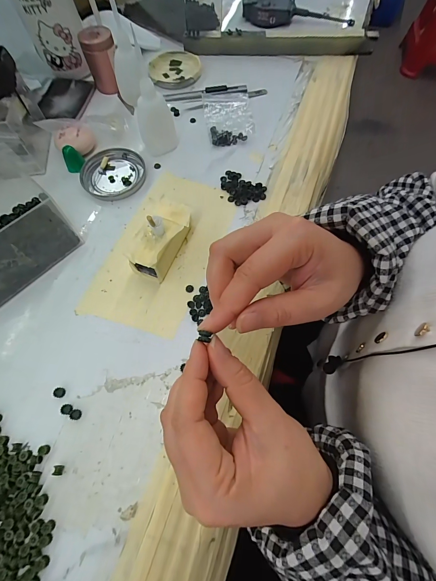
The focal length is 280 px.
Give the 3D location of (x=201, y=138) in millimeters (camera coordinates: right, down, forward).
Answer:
(-23, -209, 381)

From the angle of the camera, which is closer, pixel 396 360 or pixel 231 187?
pixel 396 360

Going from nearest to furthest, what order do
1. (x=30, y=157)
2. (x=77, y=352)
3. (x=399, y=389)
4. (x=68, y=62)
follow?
1. (x=399, y=389)
2. (x=77, y=352)
3. (x=30, y=157)
4. (x=68, y=62)

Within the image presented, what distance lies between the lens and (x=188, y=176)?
351mm

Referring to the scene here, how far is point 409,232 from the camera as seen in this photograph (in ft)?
0.741

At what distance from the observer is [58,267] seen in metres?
0.303

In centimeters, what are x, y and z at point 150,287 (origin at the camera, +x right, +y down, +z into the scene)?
(-7.0, -0.3, 29.0)

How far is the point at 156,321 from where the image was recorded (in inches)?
10.86

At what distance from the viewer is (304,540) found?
0.477 ft

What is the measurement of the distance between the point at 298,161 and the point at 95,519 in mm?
412

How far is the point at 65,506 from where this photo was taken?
0.218m

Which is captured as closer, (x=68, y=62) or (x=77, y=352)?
(x=77, y=352)

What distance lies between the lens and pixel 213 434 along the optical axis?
0.140 metres

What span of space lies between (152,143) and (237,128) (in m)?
0.113

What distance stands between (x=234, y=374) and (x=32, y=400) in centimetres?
20.7

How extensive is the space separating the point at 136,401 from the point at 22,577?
13.5 cm

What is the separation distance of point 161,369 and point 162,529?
0.118 meters

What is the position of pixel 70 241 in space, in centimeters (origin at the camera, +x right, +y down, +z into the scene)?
(-16.0, -5.3, 30.1)

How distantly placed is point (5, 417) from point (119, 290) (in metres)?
0.147

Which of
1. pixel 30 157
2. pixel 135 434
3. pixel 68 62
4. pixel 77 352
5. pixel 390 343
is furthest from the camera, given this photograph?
pixel 68 62

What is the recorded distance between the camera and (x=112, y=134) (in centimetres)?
36.2

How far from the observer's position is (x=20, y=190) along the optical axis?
12.83 inches

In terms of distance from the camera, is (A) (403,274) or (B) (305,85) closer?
(A) (403,274)
